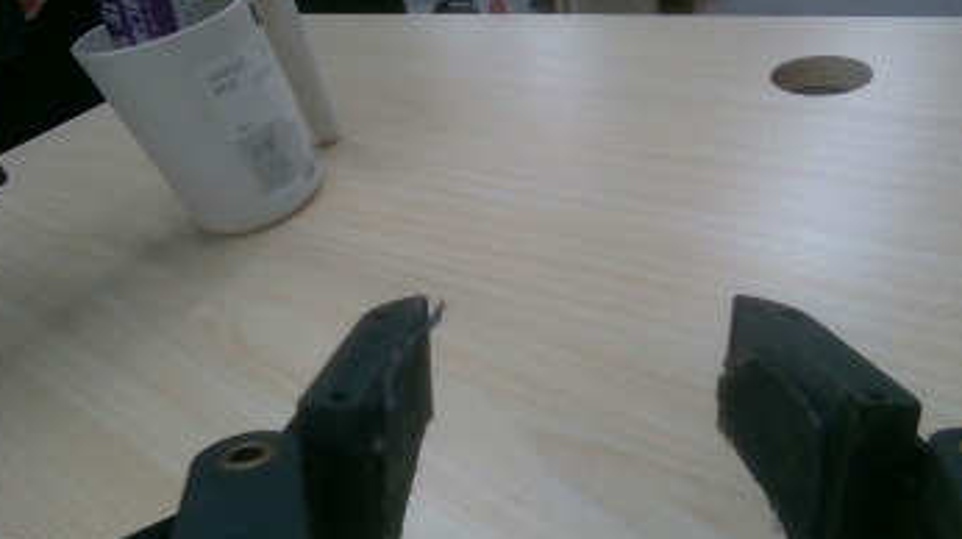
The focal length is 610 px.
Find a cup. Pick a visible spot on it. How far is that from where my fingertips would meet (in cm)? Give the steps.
Where the fingertips would meet: at (572, 335), depth ≈ 11.2 cm
Cup: at (215, 98), depth ≈ 26.3 cm
Ahead = object depth - fingertip depth = 26.3 - 11.2 = 15.1 cm
Right of the fingertips ≈ -14.4 cm
Down from the fingertips ≈ -9.5 cm
Straight-line distance = sqrt(ahead^2 + right^2 + down^2) = sqrt(15.1^2 + (-14.4)^2 + (-9.5)^2) = 22.9 cm
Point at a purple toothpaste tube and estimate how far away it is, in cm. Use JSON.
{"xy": [126, 4], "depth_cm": 25.4}
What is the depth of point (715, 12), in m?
2.149
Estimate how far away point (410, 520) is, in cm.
17.5
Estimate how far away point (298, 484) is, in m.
0.062
